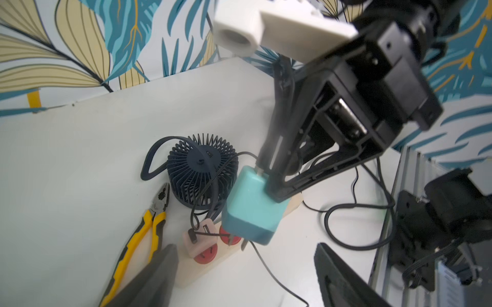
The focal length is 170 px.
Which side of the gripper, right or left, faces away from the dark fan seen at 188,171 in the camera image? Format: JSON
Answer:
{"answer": "right"}
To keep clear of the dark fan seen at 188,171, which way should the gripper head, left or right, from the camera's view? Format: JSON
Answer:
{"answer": "right"}
